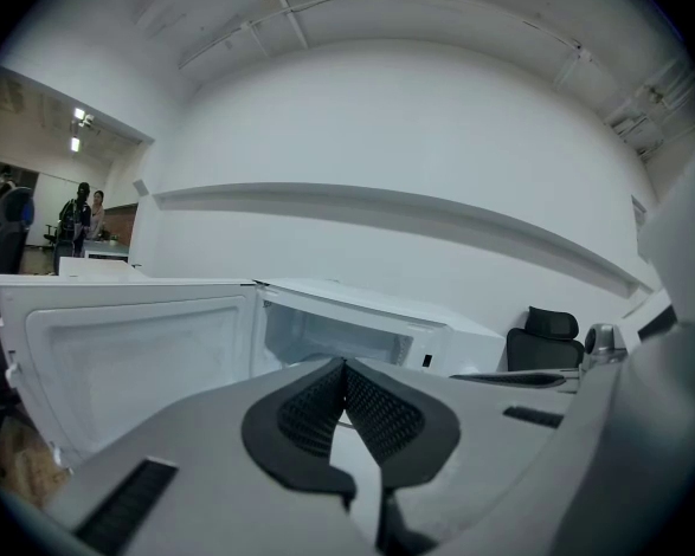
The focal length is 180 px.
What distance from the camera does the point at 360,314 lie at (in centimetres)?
28.3

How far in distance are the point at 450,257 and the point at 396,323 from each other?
0.84 metres

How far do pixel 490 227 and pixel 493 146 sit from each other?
0.48 meters

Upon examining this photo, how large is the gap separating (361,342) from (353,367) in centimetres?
47.5

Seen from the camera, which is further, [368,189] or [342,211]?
[342,211]

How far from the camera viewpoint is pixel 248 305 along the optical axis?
0.29 metres

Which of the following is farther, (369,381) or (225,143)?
(225,143)

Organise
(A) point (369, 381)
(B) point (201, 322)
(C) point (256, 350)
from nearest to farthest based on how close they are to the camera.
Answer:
(A) point (369, 381) < (B) point (201, 322) < (C) point (256, 350)

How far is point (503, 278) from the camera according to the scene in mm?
857

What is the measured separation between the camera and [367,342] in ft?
1.78

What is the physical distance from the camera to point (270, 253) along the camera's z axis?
113.3cm

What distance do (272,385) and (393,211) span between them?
41.31 inches

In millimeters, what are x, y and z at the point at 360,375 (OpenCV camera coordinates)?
(7, 53, 91)

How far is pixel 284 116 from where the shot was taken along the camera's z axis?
93.9cm

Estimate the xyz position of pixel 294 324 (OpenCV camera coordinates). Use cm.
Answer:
(-16.6, 14.6, 53.6)

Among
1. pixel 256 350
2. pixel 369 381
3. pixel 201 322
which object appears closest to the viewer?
pixel 369 381

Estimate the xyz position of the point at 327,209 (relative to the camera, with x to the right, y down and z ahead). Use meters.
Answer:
(-0.123, -0.419, 1.053)

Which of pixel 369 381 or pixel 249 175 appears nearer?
pixel 369 381

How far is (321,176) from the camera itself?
0.89 m

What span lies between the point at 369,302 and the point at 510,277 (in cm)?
107.4

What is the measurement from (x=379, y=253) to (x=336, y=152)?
627mm

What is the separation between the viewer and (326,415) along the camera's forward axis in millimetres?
87

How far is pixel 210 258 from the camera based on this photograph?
4.100ft
